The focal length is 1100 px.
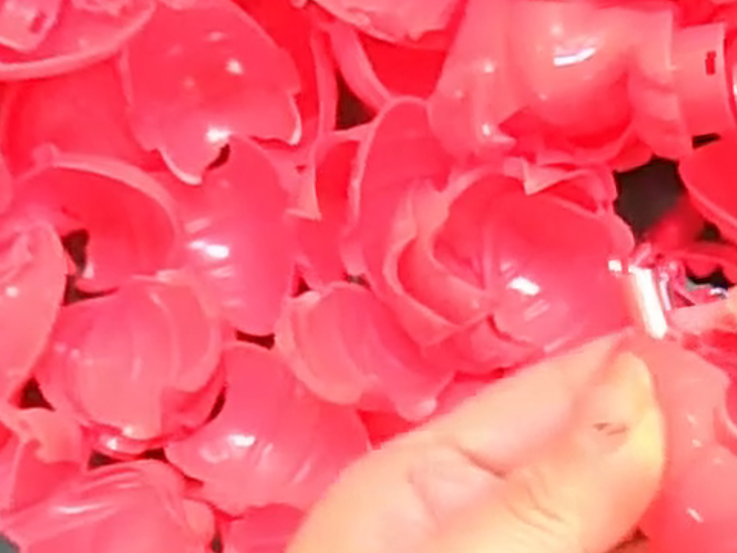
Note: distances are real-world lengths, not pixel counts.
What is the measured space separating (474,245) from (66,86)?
4.09 inches

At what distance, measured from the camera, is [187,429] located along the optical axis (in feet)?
0.874

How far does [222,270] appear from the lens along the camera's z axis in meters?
0.292

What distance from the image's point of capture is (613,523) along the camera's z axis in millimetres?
165

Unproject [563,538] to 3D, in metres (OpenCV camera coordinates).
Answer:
(0.030, 0.040, 0.165)

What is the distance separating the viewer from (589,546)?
0.165 meters

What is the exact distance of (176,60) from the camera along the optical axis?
11.07 inches

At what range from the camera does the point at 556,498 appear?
16.8 centimetres

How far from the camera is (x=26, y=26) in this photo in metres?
0.277

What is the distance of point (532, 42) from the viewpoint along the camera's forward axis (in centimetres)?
22.9

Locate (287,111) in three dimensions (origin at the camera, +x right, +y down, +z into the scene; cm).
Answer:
(-1.8, -4.0, 29.1)

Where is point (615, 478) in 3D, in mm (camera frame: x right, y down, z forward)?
(38, 31, 166)

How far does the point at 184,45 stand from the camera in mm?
280
